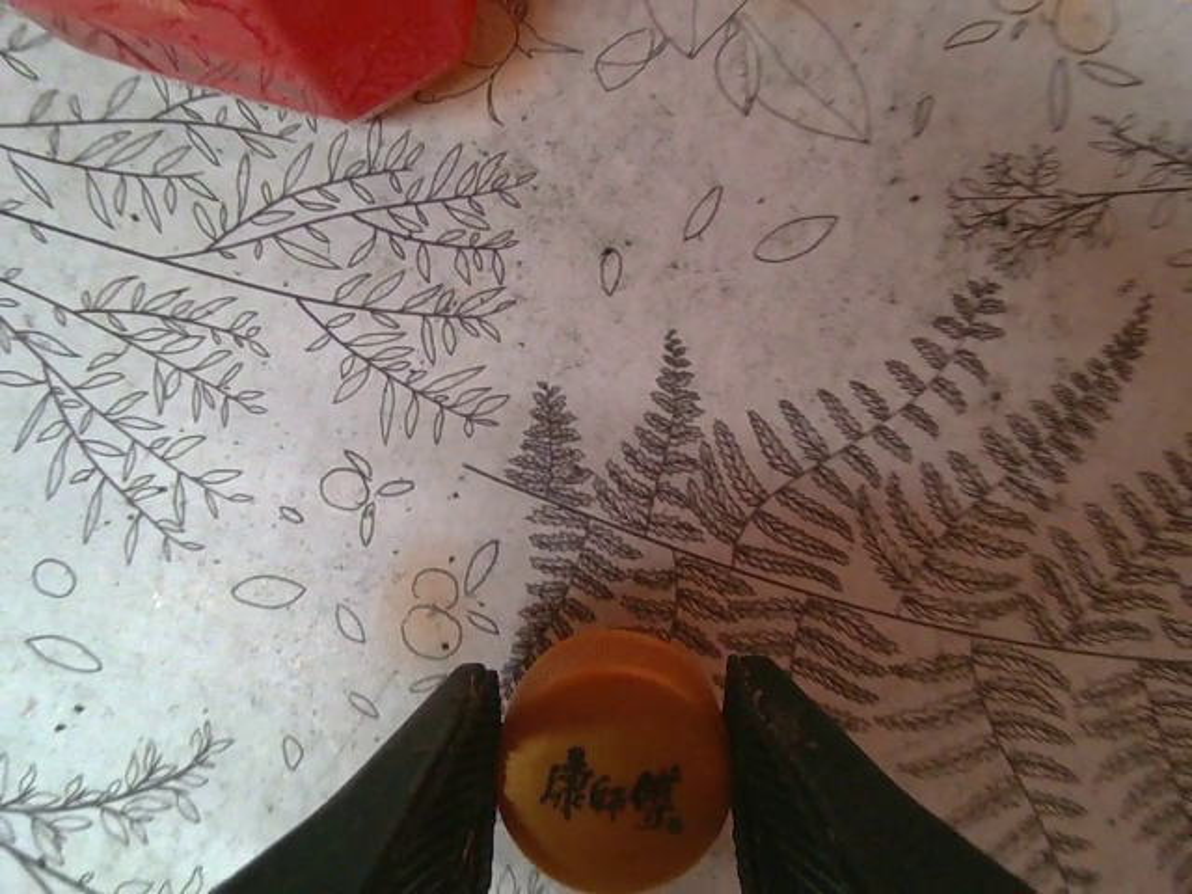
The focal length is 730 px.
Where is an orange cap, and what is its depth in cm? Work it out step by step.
Position in the image: (615, 740)
Opposite edges: (500, 761), (729, 761)
Apparent size = 729 − 500 = 229 px
True size ≈ 2.8 cm
Depth = focal length × true size / apparent size = 730 × 2.8 / 229 = 8.9 cm
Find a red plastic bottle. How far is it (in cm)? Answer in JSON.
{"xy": [325, 56], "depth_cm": 8.7}
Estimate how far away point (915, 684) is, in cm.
10.4
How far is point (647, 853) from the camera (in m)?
0.090
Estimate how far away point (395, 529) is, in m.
0.104
